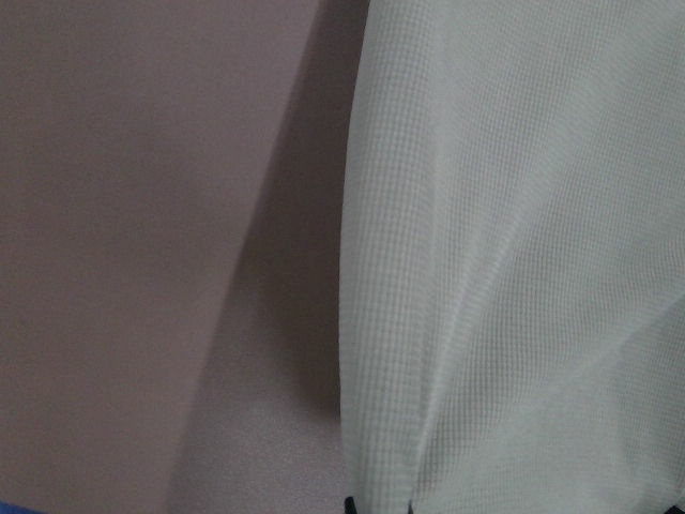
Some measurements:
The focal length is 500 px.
Query: Quick sanity check: the spot at pixel (164, 19) more than 340 millimetres out from the camera? Return a boolean.
Result: False
Query: Quick sanity check: the spot at pixel (386, 347) more than 300 millimetres out from the camera? Return a boolean.
Result: False
Query: Quick sanity check: the spot at pixel (277, 437) more than 100 millimetres out from the camera? Return a boolean.
Result: True
Query: Quick sanity check: the spot at pixel (415, 266) more than 90 millimetres out from the camera? Return a boolean.
Result: True
Query: Quick sanity check: the spot at pixel (150, 40) more than 89 millimetres out from the camera? Return a boolean.
Result: True
Query: Quick sanity check: the spot at pixel (201, 157) more than 300 millimetres out from the camera? Return a boolean.
Result: False
